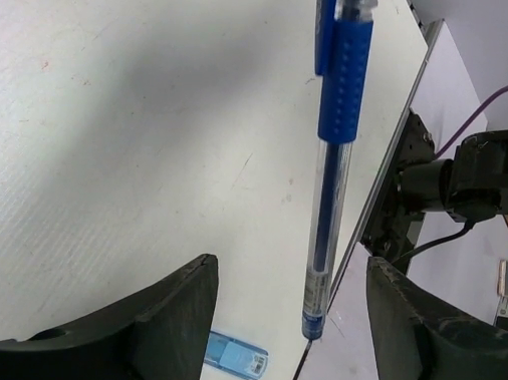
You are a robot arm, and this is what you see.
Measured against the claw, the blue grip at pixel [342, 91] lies right.
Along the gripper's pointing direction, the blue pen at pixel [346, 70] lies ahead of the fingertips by 1 cm.
